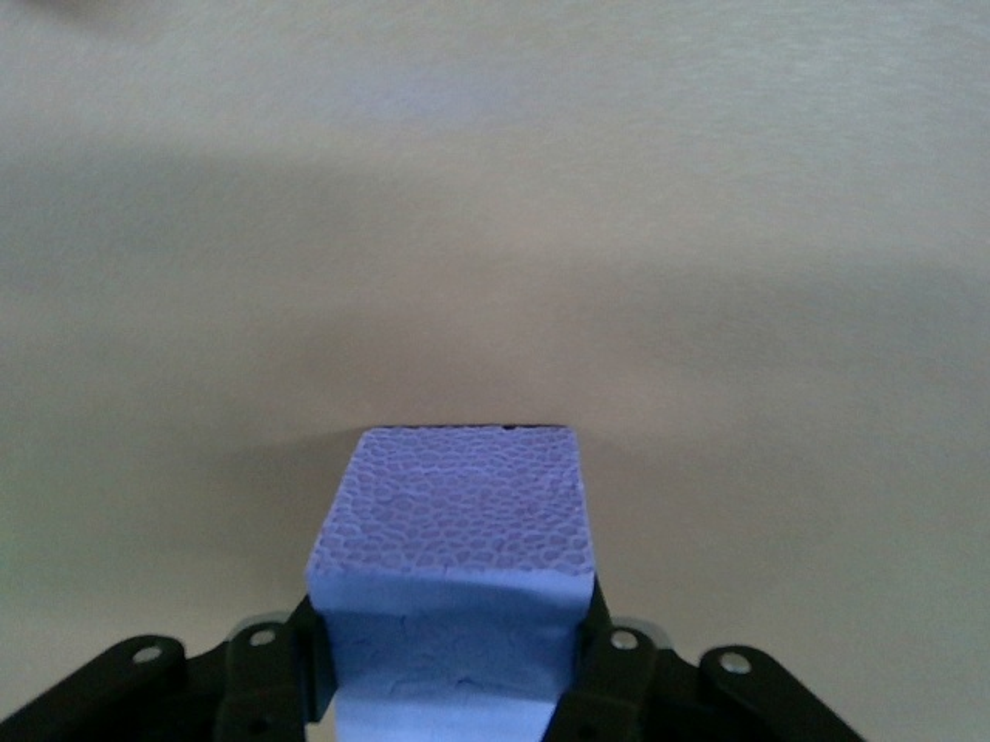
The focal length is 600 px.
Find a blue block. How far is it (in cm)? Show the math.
Position in the image: (452, 568)
Edges: (308, 584), (593, 584)
Apparent size = 593 - 308 = 285 px
True size ~ 5.7 cm
Distance = focal length * true size / apparent size = 600 * 5.7 / 285 = 12.0 cm
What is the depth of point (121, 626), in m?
0.197
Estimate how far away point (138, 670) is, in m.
0.102
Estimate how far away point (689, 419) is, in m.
0.164
